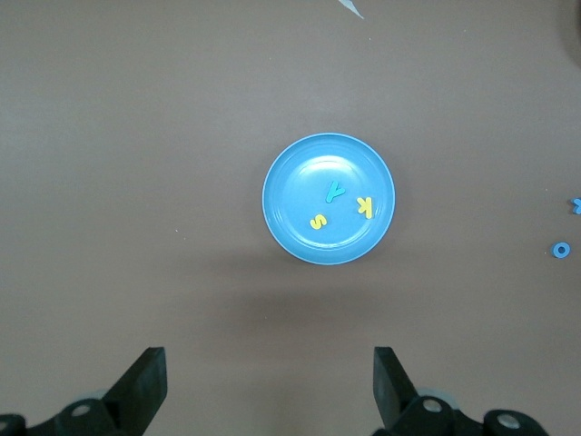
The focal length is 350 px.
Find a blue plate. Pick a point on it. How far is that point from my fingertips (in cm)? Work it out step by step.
Where the fingertips would meet: at (271, 355), depth ≈ 16.4 cm
Blue plate: at (329, 191), depth ≈ 53.9 cm
Ahead = object depth - fingertip depth = 53.9 - 16.4 = 37.5 cm
Right of the fingertips ≈ 6.6 cm
Down from the fingertips ≈ -10.9 cm
Distance = sqrt(ahead^2 + right^2 + down^2) = sqrt(37.5^2 + 6.6^2 + (-10.9)^2) = 39.6 cm
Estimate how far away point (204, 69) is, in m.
0.530
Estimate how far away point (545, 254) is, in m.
0.550
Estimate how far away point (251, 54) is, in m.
0.525
